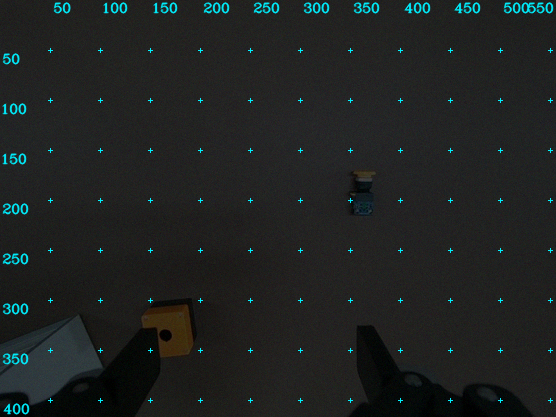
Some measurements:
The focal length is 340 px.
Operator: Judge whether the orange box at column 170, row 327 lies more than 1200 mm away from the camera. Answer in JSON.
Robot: {"result": false}
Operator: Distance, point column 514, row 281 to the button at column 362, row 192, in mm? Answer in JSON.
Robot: {"result_mm": 342}
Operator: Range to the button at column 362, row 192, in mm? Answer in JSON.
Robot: {"result_mm": 586}
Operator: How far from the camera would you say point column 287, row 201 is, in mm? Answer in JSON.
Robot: {"result_mm": 602}
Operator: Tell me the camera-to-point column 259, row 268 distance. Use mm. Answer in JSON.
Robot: {"result_mm": 615}
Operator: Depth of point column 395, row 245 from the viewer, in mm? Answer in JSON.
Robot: {"result_mm": 614}
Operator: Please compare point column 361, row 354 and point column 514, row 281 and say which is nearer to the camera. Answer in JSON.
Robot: {"result": "point column 361, row 354"}
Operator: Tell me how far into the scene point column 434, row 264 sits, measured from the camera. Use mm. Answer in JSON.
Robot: {"result_mm": 620}
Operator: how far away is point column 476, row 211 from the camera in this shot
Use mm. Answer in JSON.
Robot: {"result_mm": 608}
